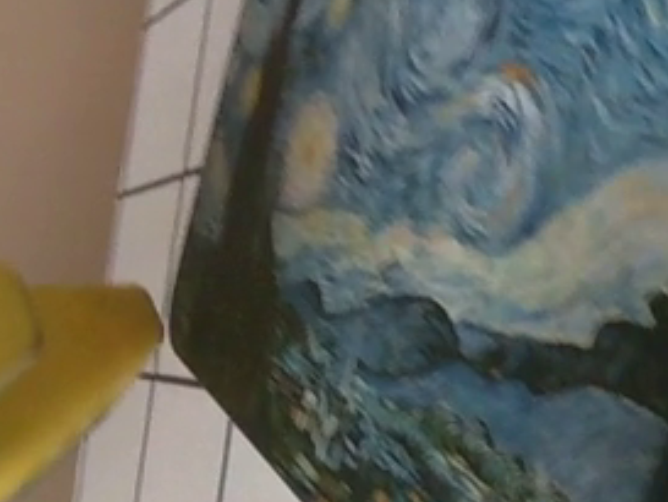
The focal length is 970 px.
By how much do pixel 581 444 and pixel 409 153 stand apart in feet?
0.215

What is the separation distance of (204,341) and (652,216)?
139 mm

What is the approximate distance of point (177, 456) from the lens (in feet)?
1.450

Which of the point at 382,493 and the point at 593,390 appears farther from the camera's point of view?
the point at 382,493

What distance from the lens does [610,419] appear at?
4.37 inches

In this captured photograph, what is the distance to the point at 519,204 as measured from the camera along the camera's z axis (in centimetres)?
13.5

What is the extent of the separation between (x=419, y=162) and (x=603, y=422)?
0.203 ft

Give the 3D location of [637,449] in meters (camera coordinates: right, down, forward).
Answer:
(0.035, 0.023, 0.106)

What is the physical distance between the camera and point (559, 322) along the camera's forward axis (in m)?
0.123

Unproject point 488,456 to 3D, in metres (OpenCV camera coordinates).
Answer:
(0.021, 0.028, 0.130)

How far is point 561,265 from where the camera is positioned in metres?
0.125

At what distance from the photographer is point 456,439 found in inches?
5.38

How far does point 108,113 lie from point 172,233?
0.171 m

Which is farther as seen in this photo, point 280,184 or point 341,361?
point 280,184

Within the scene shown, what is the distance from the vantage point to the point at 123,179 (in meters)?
0.590

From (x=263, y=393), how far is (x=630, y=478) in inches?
4.04

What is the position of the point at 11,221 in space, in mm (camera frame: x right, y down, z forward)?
(-190, -15, 622)

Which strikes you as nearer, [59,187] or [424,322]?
[424,322]

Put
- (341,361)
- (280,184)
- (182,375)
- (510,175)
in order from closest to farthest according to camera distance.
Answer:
1. (510,175)
2. (341,361)
3. (280,184)
4. (182,375)

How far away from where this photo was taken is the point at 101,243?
0.633 meters

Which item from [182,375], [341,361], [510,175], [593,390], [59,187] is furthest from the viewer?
[59,187]

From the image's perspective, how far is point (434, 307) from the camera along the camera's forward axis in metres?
0.148
